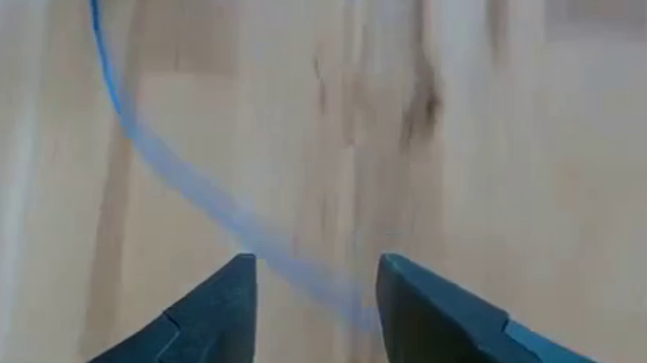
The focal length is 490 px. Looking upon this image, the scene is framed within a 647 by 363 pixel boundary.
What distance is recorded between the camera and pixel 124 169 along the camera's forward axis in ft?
0.680

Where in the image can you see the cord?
[160, 155]

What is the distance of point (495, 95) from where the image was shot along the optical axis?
229 mm

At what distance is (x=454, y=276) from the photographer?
211mm

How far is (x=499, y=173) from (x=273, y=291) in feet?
0.363

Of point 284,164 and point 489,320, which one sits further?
point 284,164

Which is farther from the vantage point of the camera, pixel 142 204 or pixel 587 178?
pixel 587 178

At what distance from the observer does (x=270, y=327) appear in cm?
20.0

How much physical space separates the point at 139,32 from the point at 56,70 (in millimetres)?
42

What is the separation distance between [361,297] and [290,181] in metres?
0.058

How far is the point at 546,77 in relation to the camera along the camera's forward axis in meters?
0.233

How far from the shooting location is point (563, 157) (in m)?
0.226

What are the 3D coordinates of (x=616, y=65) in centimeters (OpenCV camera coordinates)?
(13.1, -5.2, 23.7)

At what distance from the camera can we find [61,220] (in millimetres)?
200

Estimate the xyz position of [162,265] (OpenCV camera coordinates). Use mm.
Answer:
(-69, 36, 201)

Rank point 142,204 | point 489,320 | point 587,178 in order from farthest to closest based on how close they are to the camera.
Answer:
point 587,178, point 142,204, point 489,320

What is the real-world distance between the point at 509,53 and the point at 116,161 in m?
0.183

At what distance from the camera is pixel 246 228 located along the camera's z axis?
0.207 metres
